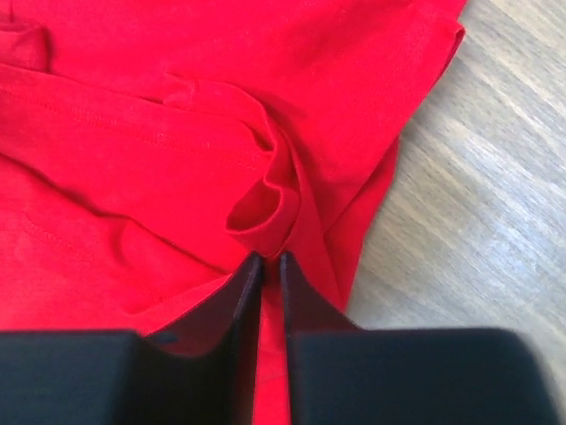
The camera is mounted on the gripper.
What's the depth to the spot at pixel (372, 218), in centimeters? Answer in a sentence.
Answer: The camera is 17.5 cm from the spot at pixel (372, 218).
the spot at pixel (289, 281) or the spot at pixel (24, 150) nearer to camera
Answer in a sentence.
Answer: I'd say the spot at pixel (289, 281).
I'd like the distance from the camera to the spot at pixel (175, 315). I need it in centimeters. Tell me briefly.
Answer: 18.6 cm from the camera.
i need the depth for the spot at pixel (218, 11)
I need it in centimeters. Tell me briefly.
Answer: Somewhere near 17.1 cm.
